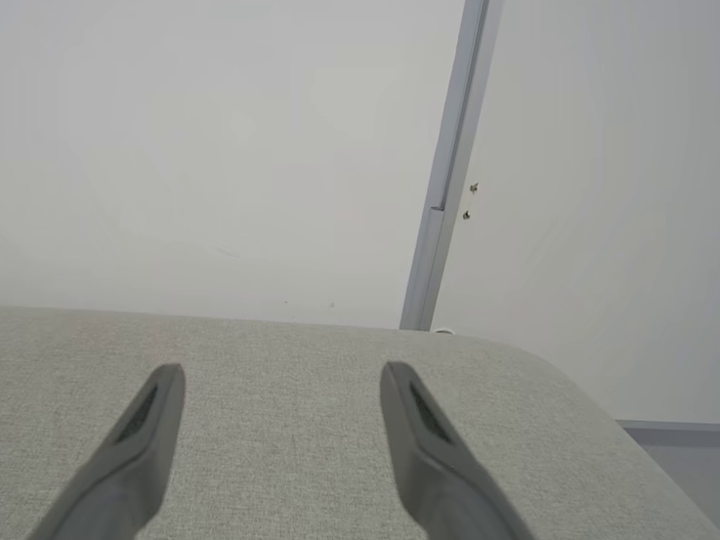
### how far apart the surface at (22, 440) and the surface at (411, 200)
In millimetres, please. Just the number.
512

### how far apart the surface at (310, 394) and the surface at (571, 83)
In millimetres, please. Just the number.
542

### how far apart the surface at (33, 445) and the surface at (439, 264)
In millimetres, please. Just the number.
559

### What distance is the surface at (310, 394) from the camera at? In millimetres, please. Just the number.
366

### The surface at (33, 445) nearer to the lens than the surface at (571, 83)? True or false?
true

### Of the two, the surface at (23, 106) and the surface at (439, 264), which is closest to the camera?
surface at (23, 106)

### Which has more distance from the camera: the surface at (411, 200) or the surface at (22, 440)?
surface at (411, 200)

